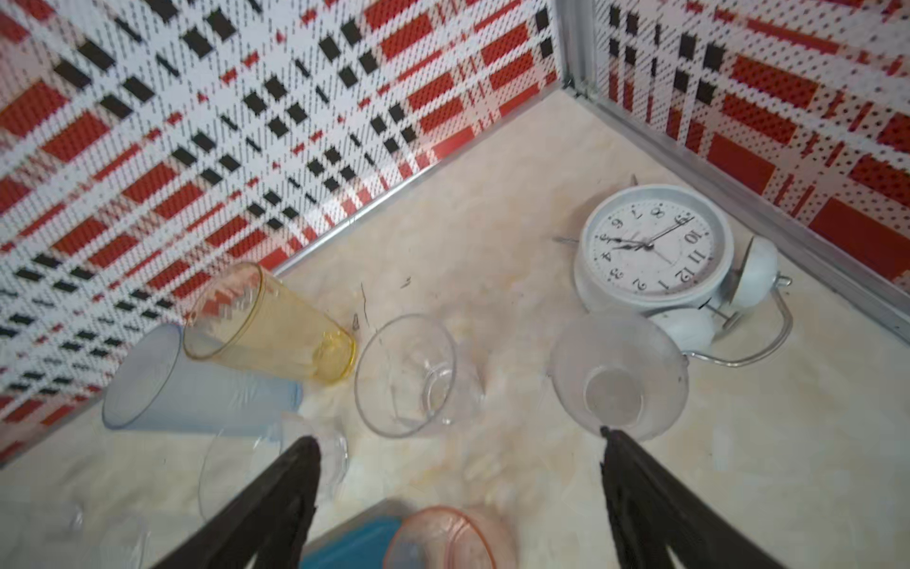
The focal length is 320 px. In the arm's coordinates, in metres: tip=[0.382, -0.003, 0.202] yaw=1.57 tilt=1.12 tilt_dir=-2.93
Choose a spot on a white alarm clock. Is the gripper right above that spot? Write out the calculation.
White alarm clock: pixel (650, 246)
Spot straight below the gripper: (557, 498)
Gap right in the picture: about 0.105 m
Gap up in the picture: about 0.154 m
Picture right, in the arm's axes = (cos(yaw), sin(yaw)) = (cos(1.57), sin(1.57)) = (0.001, 1.000)
Picture up, in the arm's axes = (-sin(yaw), cos(yaw)) = (-1.000, 0.001)
Move = gap right * picture right + gap up * picture up = 0.105 * (0.001, 1.000) + 0.154 * (-1.000, 0.001) = (-0.154, 0.105) m
Target = tip + move = (0.382, -0.003) + (-0.154, 0.105) = (0.228, 0.102) m
Distance to move = sqrt((-0.154)^2 + 0.105^2) = 0.186 m
Lined up (within 0.02 m)? 0.186 >= 0.02, so no
